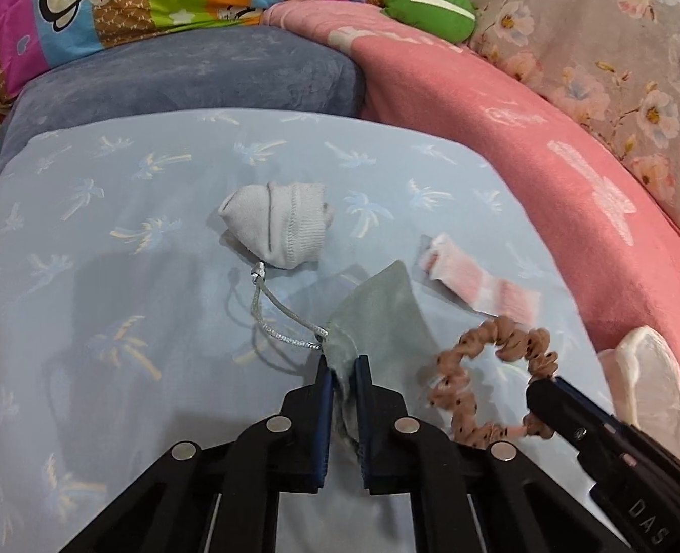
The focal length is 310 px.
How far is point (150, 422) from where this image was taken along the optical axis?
127 millimetres

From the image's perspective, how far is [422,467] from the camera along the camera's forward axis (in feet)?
0.196

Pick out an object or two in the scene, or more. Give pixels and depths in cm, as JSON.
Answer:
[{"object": "grey-green velvet drawstring pouch", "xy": [381, 324], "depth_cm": 13.9}, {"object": "pale blue palm-print bed sheet", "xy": [112, 258], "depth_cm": 17.3}, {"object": "rolled white sock", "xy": [284, 230], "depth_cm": 17.6}]

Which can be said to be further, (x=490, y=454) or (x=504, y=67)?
(x=504, y=67)

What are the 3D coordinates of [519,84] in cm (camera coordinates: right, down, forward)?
(54.7, -59.8, 71.0)

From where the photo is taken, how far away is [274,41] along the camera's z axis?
0.544 meters

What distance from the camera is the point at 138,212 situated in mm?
200

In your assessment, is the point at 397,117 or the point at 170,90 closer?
the point at 170,90

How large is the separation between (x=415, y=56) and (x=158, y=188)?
54.8cm

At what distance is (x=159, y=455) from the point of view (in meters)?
0.119

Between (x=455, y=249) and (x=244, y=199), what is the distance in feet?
0.524

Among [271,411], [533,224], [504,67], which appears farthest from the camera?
[504,67]

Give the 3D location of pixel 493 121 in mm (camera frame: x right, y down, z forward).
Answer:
(234, -241, 395)

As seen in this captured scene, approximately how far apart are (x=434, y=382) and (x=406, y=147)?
27.8cm

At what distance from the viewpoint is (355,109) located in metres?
0.621

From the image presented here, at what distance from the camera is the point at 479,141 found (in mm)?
419

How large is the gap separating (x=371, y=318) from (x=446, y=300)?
103 mm

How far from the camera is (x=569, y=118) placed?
69.8cm
